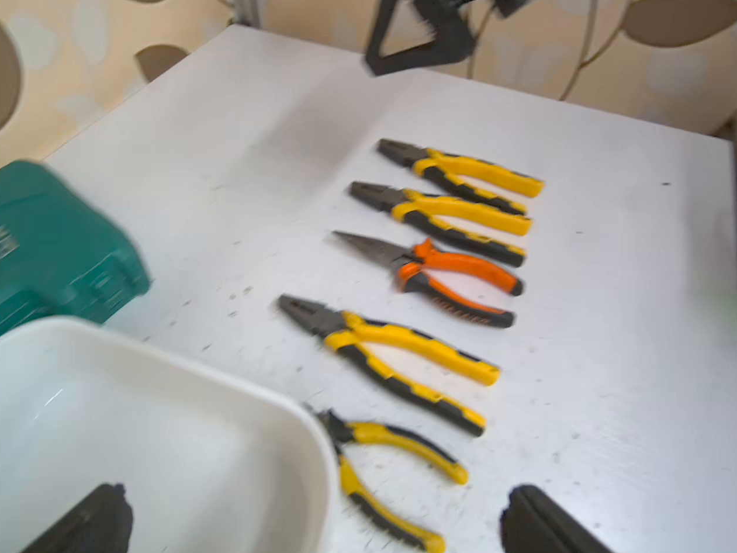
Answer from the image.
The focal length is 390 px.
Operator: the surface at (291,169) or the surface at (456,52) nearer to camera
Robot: the surface at (456,52)
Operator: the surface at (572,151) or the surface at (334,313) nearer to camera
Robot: the surface at (334,313)
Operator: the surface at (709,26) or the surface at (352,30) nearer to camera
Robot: the surface at (709,26)
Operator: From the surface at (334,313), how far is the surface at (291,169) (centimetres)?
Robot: 19.5 centimetres
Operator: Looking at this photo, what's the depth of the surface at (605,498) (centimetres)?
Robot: 26.8 centimetres
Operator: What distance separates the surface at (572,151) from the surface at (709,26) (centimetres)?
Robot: 20.5 centimetres
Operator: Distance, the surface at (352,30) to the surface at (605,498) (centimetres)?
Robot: 66.4 centimetres
